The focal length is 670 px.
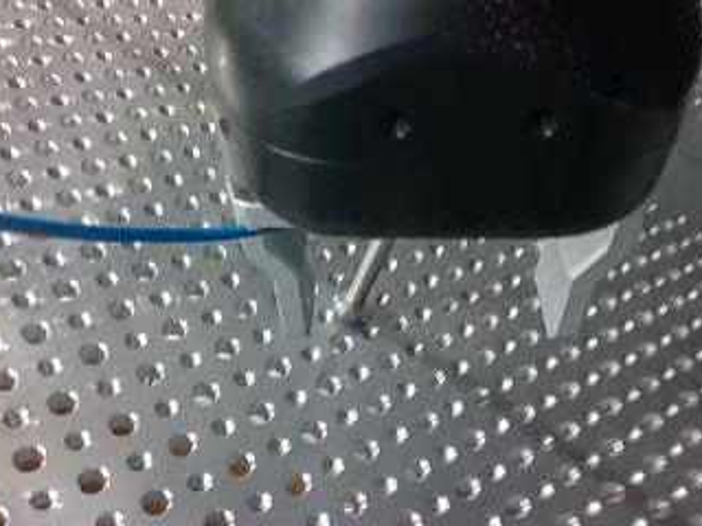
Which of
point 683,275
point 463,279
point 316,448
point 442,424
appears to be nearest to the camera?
point 316,448

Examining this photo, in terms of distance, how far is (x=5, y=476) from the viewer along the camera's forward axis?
0.20 meters

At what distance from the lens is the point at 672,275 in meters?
0.35

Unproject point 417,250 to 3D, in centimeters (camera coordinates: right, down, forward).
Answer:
(3.1, -0.6, 30.6)

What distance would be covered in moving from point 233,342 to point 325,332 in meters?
0.04

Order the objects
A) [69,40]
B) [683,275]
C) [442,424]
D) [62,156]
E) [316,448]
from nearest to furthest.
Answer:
1. [316,448]
2. [442,424]
3. [62,156]
4. [69,40]
5. [683,275]

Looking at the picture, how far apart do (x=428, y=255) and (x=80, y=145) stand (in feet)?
0.52

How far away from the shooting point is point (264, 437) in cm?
22.9

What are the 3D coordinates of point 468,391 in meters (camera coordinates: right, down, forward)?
(0.047, 0.052, 0.265)

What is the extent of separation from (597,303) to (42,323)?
241mm

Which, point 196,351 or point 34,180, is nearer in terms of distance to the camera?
point 196,351

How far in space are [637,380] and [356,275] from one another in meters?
0.14

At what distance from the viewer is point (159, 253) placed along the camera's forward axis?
0.867ft

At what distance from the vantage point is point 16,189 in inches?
10.40

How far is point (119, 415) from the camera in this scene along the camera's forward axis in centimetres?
22.1

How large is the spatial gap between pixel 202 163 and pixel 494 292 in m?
0.14

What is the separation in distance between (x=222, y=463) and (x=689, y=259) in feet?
0.92

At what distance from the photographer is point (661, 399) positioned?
0.29 metres

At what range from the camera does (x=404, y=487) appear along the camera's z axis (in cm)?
23.2

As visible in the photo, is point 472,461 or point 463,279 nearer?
point 472,461

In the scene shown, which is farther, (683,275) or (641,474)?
(683,275)

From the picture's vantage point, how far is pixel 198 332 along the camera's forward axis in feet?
0.81

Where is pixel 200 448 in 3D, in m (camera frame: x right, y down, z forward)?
(-0.049, 0.061, 0.221)
